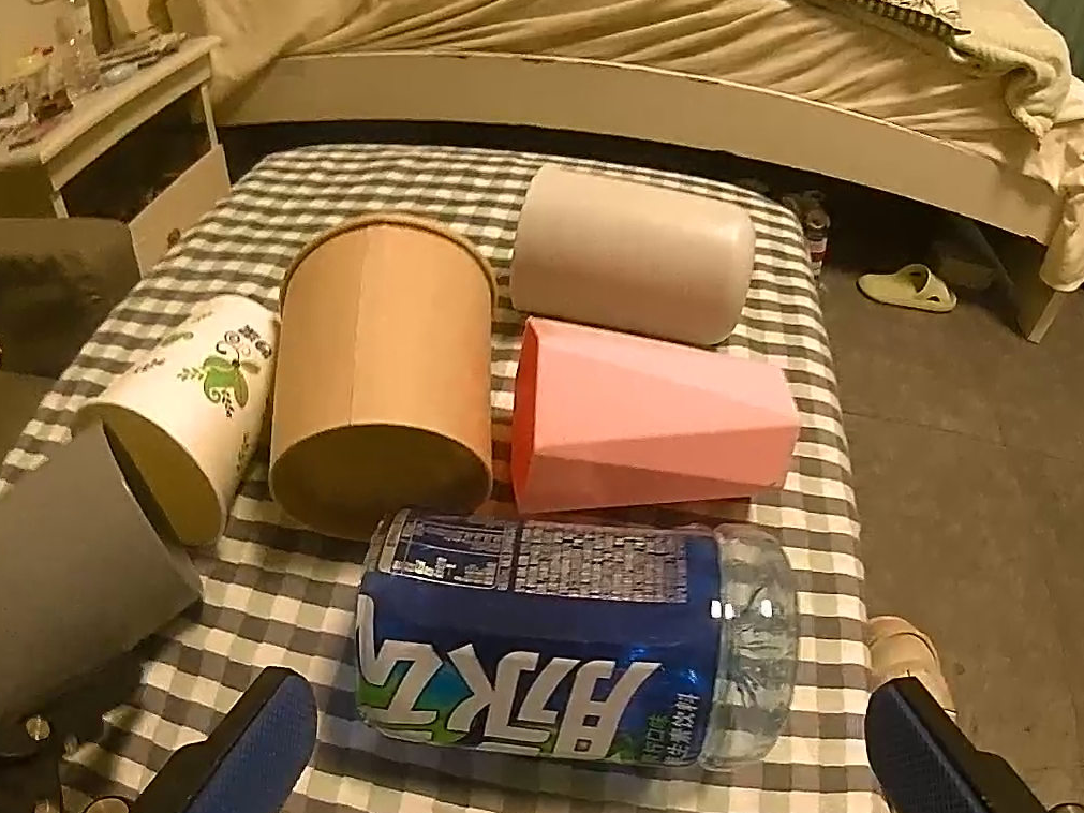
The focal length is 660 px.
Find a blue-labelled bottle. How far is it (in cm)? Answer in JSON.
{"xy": [574, 646], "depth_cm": 14.8}
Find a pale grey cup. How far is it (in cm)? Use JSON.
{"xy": [627, 254], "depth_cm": 26.5}
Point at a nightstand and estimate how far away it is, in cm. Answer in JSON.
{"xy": [91, 131], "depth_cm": 64.9}
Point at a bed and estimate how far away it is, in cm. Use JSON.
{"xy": [595, 13], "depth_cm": 90.1}
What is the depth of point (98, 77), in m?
0.652
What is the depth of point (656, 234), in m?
0.265
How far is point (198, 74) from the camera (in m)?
0.864
